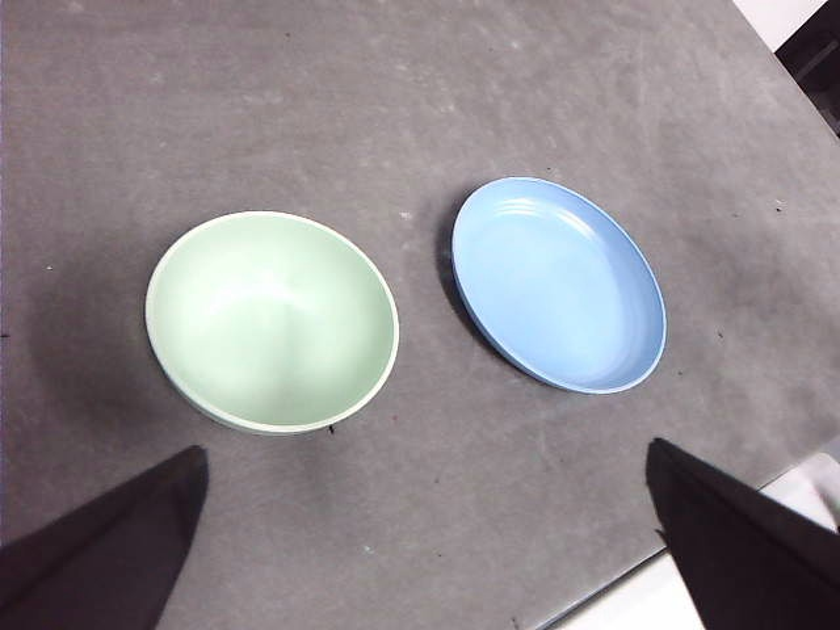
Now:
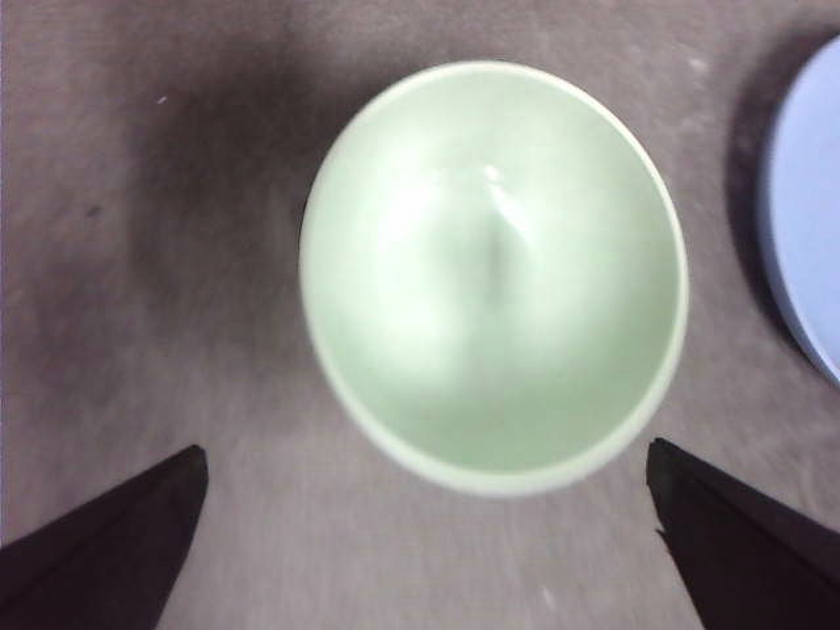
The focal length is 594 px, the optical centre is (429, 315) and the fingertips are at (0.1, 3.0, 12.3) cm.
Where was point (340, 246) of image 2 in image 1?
[175, 322]
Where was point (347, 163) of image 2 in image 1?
[172, 269]
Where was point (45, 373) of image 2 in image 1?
out of view
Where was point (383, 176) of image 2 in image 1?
[198, 280]
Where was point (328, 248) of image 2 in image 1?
[166, 320]
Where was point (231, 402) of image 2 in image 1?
[110, 442]
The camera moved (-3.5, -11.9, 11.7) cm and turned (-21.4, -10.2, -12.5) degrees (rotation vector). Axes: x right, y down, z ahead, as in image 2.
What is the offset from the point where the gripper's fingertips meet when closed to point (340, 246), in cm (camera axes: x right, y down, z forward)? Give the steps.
Same point in image 1: (175, 322)
Lens distortion: small
Without the rotation = (175, 322) rotated by (21.4, 10.2, 12.5) degrees = (306, 51)
Disparity in y = 51 - 246 = -195 px
Pixels from centre = 51 - 315 = -264 px
Depth = (focal length × move down - pixels from centre × move ahead) / disparity = (594 × (-11.9) - (-264) × 11.7) / (-195) = (-7068.6 - (-3088.8)) / (-195) = -3979.8 / (-195) = 20.4 cm
Right of the camera = (x - centre x) × depth / focal length = (340 - 429) × 20.4 / 594 = -3.1 cm
Down from the camera = (y - centre y) × depth / focal length = (246 - 315) × 20.4 / 594 = -2.4 cm
Offset = (right, down, depth) - fingertips = (-3.1, -2.4, 20.4) - (0.1, 3.0, 12.3) = (-3.2, -5.4, 8.1) cm
Between the fingers? no
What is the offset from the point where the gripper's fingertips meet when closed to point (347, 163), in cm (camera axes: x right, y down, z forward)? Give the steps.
Same point in image 1: (172, 269)
Lens distortion: small
Without the rotation = (172, 269) rotated by (21.4, 10.2, 12.5) degrees = (309, -10)
Disparity in y = -10 - 163 = -173 px
Pixels from centre = -10 - 315 = -325 px
Depth = (focal length × move down - pixels from centre × move ahead) / disparity = (594 × (-11.9) - (-325) × 11.7) / (-173) = (-7068.6 - (-3802.5)) / (-173) = -3266.1 / (-173) = 18.9 cm
Right of the camera = (x - centre x) × depth / focal length = (347 - 429) × 18.9 / 594 = -2.6 cm
Down from the camera = (y - centre y) × depth / focal length = (163 - 315) × 18.9 / 594 = -4.8 cm
Offset = (right, down, depth) - fingertips = (-2.6, -4.8, 18.9) - (0.1, 3.0, 12.3) = (-2.7, -7.8, 6.6) cm
Between the fingers? no
